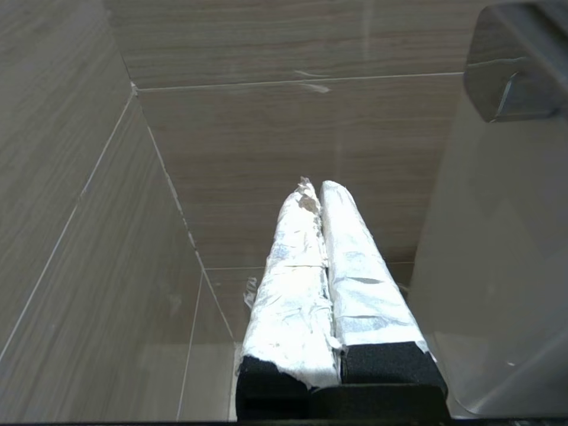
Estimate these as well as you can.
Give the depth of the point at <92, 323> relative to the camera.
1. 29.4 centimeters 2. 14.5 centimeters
1.
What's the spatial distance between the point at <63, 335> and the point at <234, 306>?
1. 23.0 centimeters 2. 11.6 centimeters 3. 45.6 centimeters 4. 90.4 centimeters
3.
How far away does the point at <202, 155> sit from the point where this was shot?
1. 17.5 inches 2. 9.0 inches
1.
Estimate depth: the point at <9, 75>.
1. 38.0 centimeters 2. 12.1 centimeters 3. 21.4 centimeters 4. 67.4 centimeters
3.
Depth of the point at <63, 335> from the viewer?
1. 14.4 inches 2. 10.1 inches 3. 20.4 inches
2.
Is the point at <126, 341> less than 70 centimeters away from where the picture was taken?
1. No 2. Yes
2.
